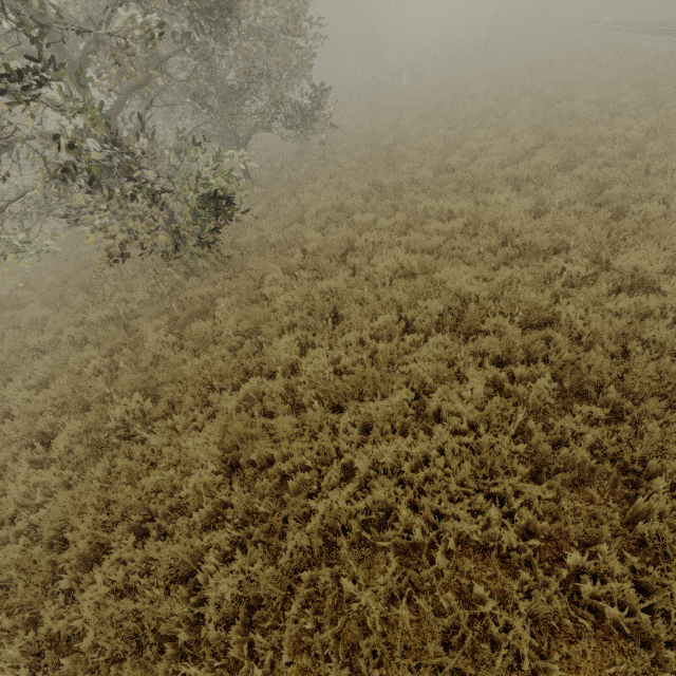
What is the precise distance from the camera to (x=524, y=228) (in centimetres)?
724

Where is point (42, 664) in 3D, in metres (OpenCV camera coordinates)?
(-2.97, 3.29, 3.40)

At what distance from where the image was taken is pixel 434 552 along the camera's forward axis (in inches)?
144

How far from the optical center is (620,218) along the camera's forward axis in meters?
7.46

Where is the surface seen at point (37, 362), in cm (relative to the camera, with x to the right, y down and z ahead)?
(-676, 56, 761)

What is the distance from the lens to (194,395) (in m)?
5.76

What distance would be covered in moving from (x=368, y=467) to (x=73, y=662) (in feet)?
11.7

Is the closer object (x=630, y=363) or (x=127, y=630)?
(x=127, y=630)

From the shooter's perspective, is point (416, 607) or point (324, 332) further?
point (324, 332)

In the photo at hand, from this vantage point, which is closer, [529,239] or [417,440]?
[417,440]

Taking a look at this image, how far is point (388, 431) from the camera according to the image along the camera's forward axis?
4.62 meters

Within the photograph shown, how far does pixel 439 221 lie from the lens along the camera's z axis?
8.66 metres

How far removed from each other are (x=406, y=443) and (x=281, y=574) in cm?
197

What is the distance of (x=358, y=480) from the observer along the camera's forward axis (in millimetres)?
4238

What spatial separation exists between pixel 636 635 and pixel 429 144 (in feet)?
52.0

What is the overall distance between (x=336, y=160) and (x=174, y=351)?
40.9 ft

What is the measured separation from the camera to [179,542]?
3.91 metres

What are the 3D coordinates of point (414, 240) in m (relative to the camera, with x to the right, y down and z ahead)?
(1.72, -2.19, 7.58)

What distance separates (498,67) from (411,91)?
6329mm

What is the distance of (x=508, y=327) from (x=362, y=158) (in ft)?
41.4

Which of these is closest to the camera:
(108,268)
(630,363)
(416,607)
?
(416,607)

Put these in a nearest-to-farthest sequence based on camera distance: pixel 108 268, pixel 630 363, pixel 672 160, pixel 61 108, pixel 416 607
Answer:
1. pixel 416 607
2. pixel 630 363
3. pixel 61 108
4. pixel 672 160
5. pixel 108 268

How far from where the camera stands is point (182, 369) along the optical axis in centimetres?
632
